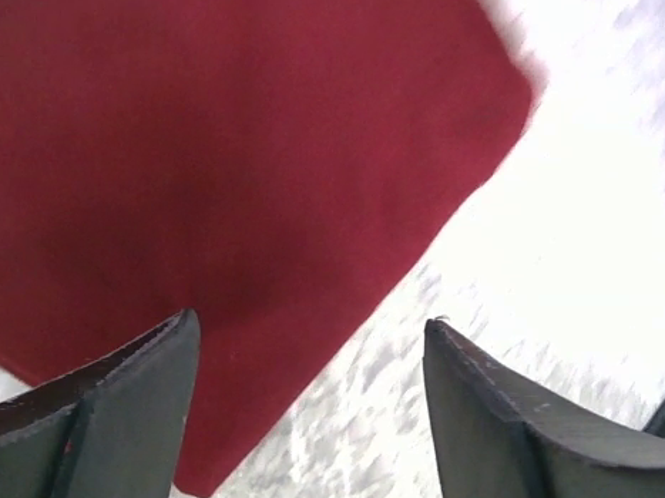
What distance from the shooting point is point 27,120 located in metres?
0.177

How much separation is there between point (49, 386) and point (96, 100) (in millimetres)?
124

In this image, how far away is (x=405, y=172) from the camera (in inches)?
10.55

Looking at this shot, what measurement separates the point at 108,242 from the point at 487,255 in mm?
216

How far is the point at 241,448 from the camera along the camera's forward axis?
221 mm

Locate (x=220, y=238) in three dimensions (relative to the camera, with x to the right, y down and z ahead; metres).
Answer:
(-0.044, -0.004, 0.217)

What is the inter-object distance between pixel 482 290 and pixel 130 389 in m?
0.258

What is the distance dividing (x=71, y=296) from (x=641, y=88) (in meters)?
0.425

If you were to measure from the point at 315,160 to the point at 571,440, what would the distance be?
187 millimetres

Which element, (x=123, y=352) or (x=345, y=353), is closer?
(x=123, y=352)

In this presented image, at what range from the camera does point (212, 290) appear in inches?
8.48

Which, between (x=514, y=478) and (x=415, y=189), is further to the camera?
(x=415, y=189)

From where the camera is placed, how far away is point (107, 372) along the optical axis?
0.101 meters

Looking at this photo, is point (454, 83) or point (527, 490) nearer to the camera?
point (527, 490)

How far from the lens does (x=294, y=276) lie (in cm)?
23.5

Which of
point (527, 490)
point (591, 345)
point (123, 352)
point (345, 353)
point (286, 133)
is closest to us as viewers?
point (527, 490)

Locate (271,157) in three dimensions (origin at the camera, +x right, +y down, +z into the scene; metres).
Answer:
(-0.025, -0.037, 0.230)

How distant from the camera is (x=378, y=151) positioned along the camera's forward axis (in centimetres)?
26.1

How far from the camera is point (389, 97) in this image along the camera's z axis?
0.867ft

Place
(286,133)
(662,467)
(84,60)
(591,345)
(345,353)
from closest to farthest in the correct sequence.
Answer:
(662,467) → (84,60) → (286,133) → (345,353) → (591,345)

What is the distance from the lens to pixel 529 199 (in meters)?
0.348

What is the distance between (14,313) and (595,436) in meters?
0.173

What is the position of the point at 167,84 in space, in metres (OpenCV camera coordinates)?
(-0.060, -0.060, 0.203)
